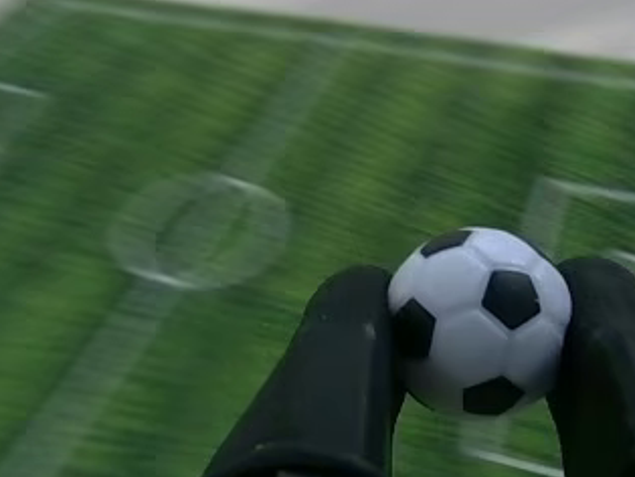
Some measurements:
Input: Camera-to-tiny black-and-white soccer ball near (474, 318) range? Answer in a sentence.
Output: The tiny black-and-white soccer ball near (474, 318) appears at a camera distance of 8.2 centimeters.
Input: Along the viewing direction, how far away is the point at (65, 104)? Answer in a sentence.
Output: Along the camera's viewing axis, the point at (65, 104) is 24.3 centimeters out.
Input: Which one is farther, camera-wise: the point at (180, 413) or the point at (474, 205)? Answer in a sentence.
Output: In this photo, of the point at (180, 413) and the point at (474, 205), the more distant one is the point at (474, 205).
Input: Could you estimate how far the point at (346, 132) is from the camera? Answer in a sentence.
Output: The distance from the camera to the point at (346, 132) is 21.4 centimeters.
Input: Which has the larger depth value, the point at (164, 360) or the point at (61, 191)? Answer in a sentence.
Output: Of the point at (164, 360) and the point at (61, 191), the more distant from the viewpoint is the point at (61, 191).
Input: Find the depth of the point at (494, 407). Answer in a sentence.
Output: The depth at the point at (494, 407) is 8.4 centimeters.
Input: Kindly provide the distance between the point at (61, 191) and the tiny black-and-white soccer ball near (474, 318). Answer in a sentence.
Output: Measured point to point, the point at (61, 191) and the tiny black-and-white soccer ball near (474, 318) are 15.3 centimeters apart.
